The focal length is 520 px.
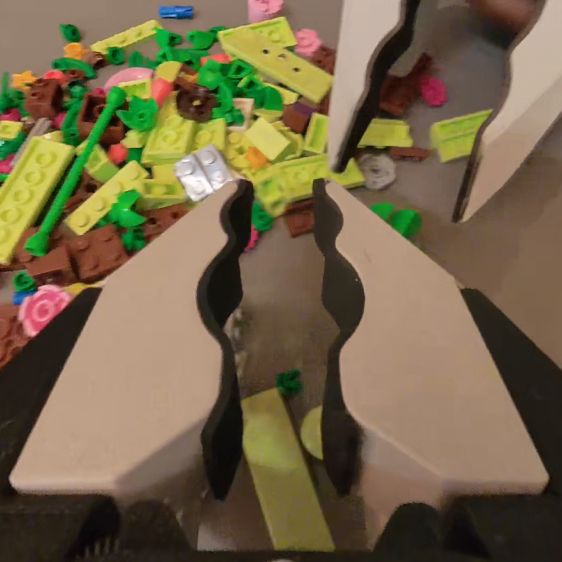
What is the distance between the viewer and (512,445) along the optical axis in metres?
0.070

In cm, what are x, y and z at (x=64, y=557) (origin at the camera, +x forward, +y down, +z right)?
(5.9, 3.0, -2.3)

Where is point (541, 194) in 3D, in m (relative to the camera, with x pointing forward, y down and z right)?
(0.210, -0.038, 0.109)

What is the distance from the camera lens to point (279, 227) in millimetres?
195

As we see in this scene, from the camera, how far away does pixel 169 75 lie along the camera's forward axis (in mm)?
205

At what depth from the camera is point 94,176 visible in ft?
0.614

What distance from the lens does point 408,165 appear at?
8.31 inches

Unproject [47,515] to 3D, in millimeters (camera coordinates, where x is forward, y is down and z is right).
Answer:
(63, 27, -27)

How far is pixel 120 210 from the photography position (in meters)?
0.175

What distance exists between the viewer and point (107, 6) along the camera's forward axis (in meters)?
0.235

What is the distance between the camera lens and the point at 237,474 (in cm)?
16.1

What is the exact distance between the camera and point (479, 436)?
0.233 ft
